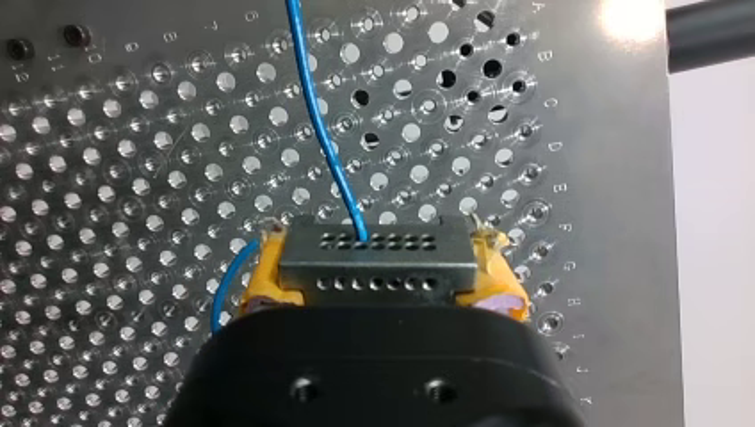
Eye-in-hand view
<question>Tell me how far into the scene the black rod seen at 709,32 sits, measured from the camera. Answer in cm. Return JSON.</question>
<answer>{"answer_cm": 25.2}</answer>
